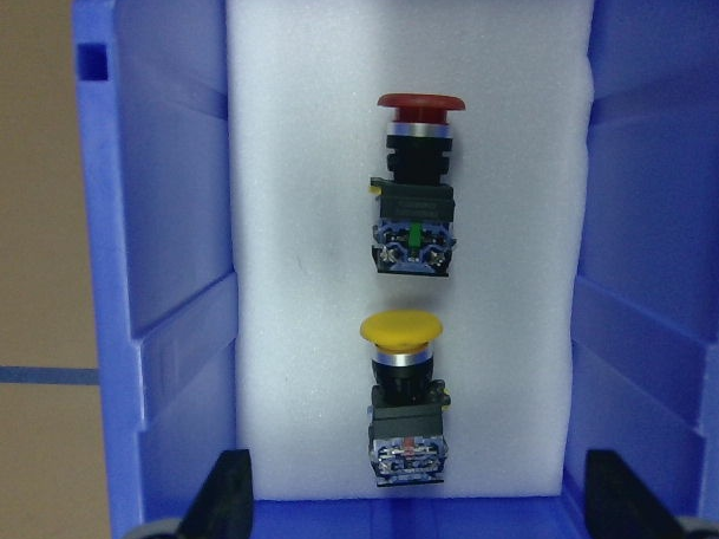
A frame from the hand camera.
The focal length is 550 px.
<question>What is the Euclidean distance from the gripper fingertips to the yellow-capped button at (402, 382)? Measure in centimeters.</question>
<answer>9.0</answer>
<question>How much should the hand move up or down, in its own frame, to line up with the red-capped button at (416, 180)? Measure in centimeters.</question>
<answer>8.5 up</answer>
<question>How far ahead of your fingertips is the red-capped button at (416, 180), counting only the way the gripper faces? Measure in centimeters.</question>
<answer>8.8</answer>
